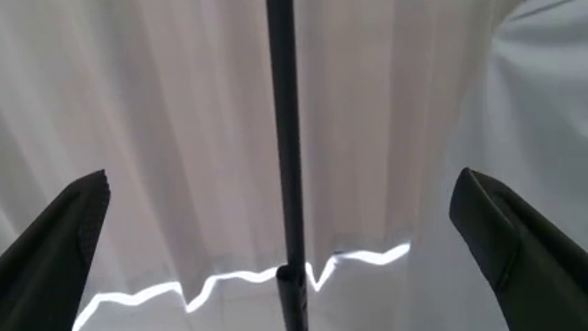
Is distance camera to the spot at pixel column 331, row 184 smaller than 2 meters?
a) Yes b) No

a

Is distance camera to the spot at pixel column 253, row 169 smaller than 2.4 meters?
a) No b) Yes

b

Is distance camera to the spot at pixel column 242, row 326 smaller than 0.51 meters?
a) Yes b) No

b

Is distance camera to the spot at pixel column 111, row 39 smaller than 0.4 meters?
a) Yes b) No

b

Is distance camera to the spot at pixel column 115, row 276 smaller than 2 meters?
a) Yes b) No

a

